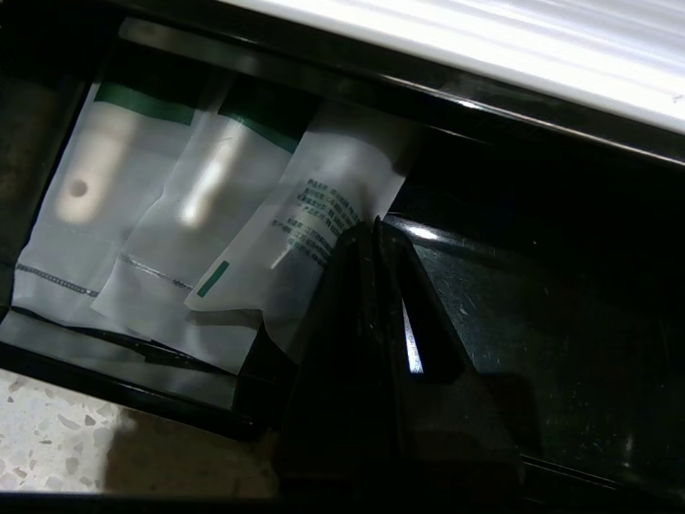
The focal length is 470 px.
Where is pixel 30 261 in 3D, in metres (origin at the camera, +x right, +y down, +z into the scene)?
(-0.084, 0.001, 0.121)

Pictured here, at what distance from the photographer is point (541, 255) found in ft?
0.423

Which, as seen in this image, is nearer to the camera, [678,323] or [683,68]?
[683,68]

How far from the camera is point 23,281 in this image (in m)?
0.121

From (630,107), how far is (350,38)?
5.2 centimetres

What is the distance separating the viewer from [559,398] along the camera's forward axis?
4.93 inches

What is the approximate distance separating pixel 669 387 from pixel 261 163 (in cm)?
12.6

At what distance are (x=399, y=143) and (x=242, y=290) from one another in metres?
0.054

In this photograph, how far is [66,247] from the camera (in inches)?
4.76

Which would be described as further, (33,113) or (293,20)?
(33,113)

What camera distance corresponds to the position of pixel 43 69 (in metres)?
0.113

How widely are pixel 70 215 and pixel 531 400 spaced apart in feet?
0.437

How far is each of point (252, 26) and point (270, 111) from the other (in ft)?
0.126

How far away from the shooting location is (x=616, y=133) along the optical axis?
0.270ft

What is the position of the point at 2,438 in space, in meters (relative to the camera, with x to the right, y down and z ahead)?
(-0.099, 0.053, 0.130)

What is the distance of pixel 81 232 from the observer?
121mm

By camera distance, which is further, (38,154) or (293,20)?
(38,154)

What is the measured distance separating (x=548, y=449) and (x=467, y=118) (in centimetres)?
9.3

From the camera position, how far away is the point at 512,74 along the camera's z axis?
0.084 meters

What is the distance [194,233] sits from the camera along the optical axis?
120mm

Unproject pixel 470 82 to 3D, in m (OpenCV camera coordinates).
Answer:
(0.023, -0.031, 0.083)
